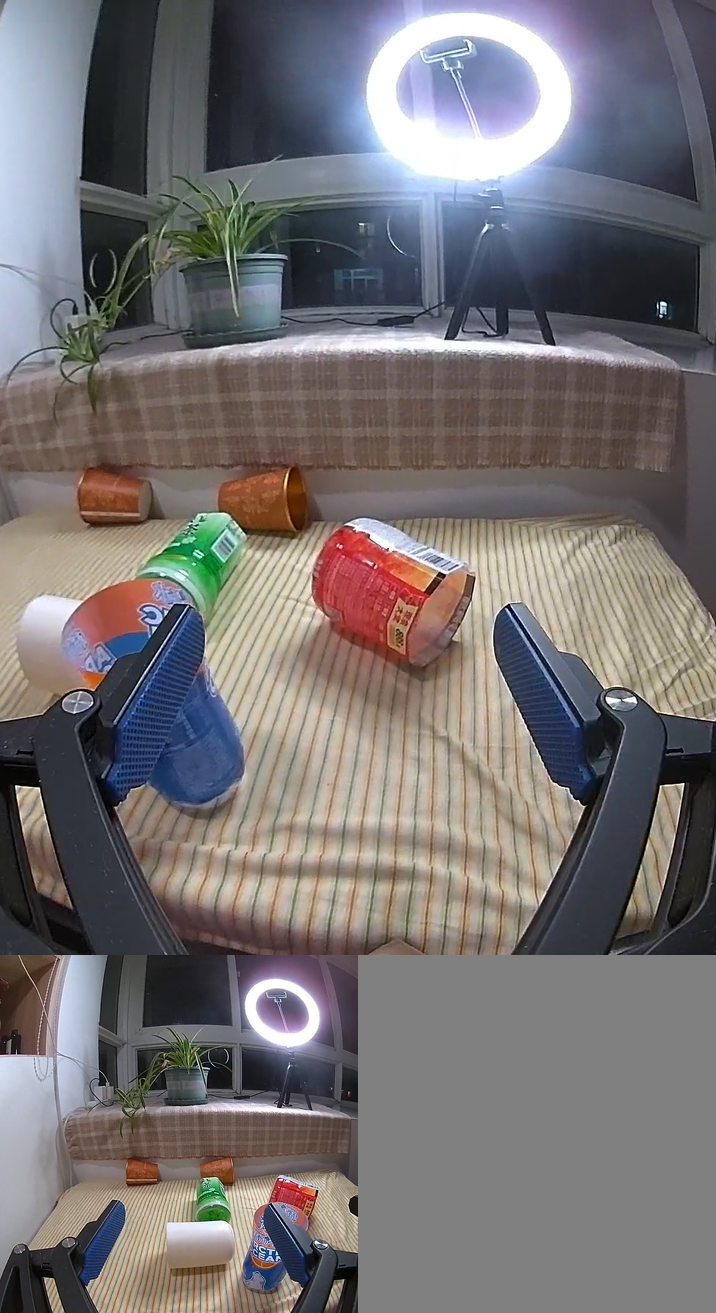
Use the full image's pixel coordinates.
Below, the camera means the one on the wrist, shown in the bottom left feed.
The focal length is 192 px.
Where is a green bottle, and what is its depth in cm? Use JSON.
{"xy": [212, 1204], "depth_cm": 32.7}
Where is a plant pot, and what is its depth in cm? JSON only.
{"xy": [187, 1083], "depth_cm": 55.1}
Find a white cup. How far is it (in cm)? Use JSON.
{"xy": [200, 1243], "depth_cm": 24.0}
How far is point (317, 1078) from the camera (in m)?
1.18
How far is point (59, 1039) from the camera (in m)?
0.40
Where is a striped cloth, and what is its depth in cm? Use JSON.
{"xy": [136, 1298], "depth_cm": 20.7}
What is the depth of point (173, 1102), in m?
0.57
